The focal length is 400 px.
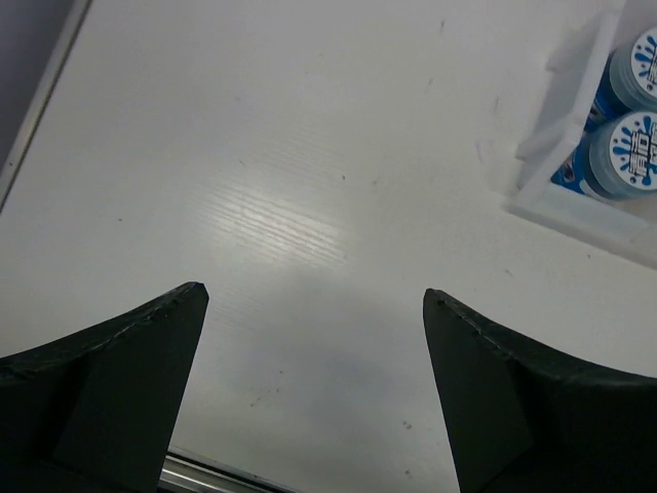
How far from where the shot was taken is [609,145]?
291mm

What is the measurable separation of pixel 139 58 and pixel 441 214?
0.30 meters

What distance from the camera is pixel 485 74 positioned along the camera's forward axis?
1.194 ft

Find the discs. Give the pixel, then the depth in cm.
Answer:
[628, 154], 29.1 cm

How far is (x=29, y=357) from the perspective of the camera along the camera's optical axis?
7.9 centimetres

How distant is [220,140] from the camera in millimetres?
350

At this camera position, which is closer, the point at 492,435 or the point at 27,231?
the point at 492,435

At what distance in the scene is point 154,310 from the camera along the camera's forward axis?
11.3 cm

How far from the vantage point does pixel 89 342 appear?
8.9 cm

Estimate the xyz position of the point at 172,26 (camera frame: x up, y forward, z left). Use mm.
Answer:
(198, 353, 138)

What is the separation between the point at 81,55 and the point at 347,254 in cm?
28.9

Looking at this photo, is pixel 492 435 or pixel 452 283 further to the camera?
pixel 452 283

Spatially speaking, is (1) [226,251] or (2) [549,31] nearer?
(1) [226,251]

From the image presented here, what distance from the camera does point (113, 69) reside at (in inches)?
13.71

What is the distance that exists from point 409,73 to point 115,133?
263mm

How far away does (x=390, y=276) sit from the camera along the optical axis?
1.152 feet

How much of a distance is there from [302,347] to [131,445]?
251 mm

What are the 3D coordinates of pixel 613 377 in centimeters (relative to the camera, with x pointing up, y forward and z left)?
(-2.1, 6.5, -4.7)
